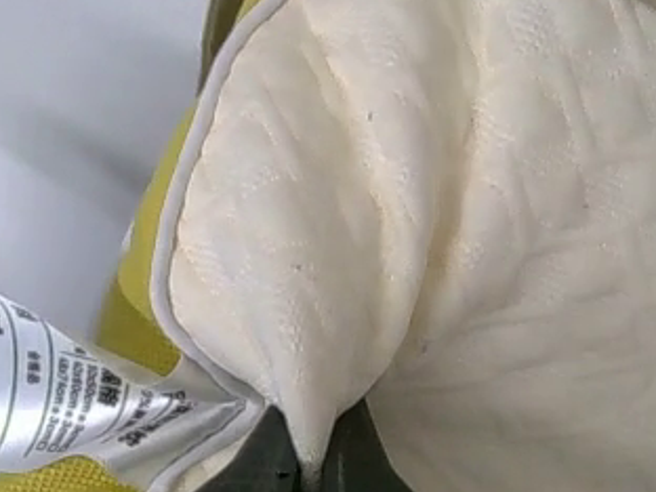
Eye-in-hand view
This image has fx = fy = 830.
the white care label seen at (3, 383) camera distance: 14.3 centimetres
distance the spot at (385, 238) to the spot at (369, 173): 1.1 centimetres
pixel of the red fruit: Not visible
